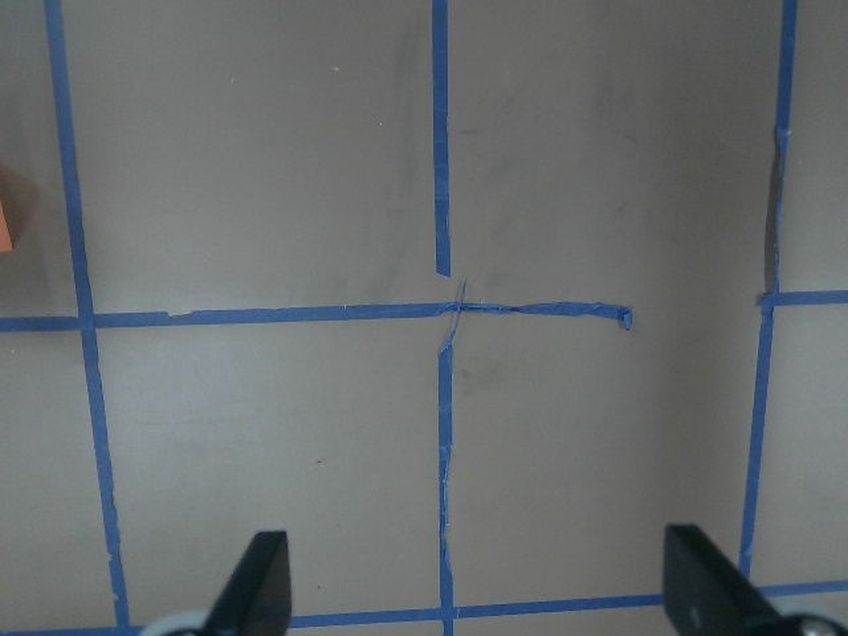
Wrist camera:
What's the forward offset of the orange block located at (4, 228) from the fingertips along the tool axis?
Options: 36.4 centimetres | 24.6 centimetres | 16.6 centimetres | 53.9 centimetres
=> 24.6 centimetres
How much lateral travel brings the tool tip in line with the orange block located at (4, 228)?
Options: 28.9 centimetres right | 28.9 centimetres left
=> 28.9 centimetres left
